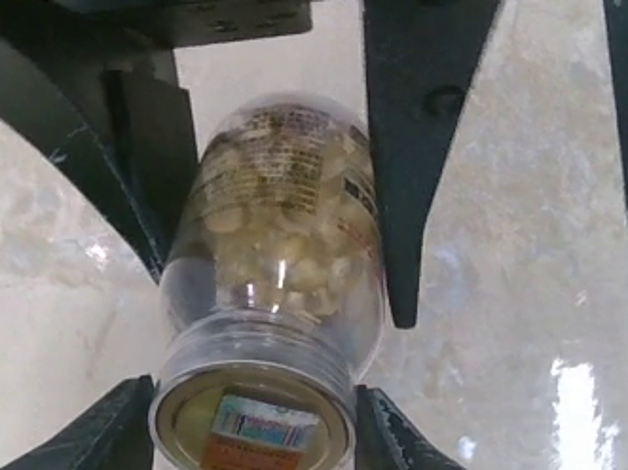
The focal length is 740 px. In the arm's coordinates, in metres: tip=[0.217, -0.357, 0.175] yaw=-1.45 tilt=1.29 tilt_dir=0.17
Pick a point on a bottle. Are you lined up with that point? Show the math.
Bottle: at (272, 285)
Spot straight below the gripper: (254, 404)
Error right in the image: about 0.006 m
Error up in the image: about 0.020 m
Image right, in the arm's axes = (cos(yaw), sin(yaw)) = (cos(-1.45), sin(-1.45)) = (0.121, -0.993)
Image up, in the arm's axes = (-sin(yaw), cos(yaw)) = (0.993, 0.121)
Move = error right * image right + error up * image up = 0.006 * (0.121, -0.993) + 0.020 * (0.993, 0.121) = (0.021, -0.004) m
New position = tip + move = (0.217, -0.357) + (0.021, -0.004) = (0.238, -0.361) m
Length of the move = sqrt(0.021^2 + (-0.004)^2) = 0.021 m
Lined up (within 0.02 m)? 0.021 >= 0.02, so no
